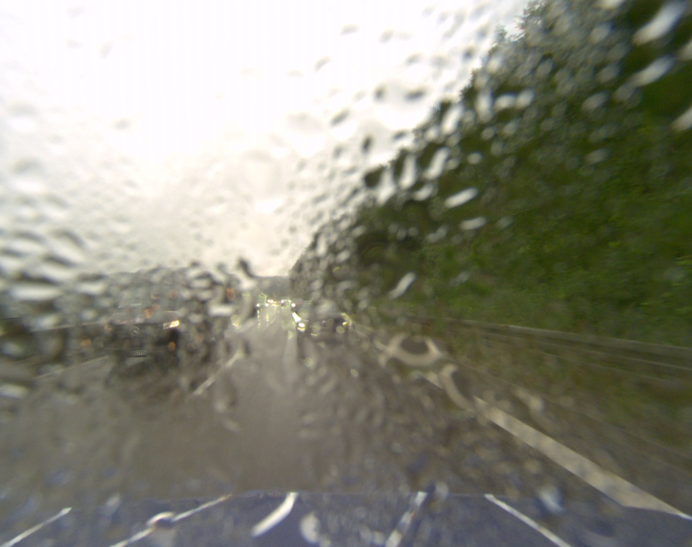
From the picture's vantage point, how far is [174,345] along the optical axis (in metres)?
8.29

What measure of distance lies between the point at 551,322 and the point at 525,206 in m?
7.91

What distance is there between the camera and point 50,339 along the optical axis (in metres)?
9.66

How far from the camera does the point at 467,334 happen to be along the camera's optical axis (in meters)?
9.14

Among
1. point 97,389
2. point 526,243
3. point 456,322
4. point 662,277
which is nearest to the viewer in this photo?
point 97,389

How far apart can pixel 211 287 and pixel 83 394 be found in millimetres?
6394

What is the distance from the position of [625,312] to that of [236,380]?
8146 millimetres

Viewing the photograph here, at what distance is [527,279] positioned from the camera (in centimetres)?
1388

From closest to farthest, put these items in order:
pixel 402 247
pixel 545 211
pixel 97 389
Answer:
1. pixel 97 389
2. pixel 545 211
3. pixel 402 247

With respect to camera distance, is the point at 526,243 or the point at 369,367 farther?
the point at 526,243

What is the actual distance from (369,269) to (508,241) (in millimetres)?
49274

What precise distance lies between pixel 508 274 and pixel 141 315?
1179 cm

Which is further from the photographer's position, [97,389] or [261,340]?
[261,340]

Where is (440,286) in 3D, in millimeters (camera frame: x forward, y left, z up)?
(21607, -4903, -805)

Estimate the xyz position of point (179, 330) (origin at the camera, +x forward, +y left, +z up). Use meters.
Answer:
(8.71, 4.09, -1.40)

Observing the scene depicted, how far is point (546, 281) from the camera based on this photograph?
12.1 m

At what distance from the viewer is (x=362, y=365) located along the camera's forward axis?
8.93 meters

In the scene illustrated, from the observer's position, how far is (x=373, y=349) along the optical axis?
37.9ft

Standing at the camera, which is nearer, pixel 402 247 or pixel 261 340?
pixel 261 340

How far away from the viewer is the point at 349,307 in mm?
28384

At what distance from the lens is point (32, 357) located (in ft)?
29.2

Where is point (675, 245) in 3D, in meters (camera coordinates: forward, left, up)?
(7.73, -5.77, 0.45)

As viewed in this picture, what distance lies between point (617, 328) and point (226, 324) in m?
11.3
